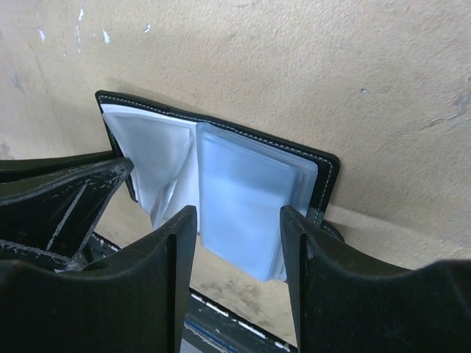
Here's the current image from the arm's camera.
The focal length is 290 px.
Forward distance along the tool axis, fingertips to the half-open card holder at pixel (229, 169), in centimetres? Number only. 2.5
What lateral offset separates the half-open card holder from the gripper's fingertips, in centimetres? left 0.5
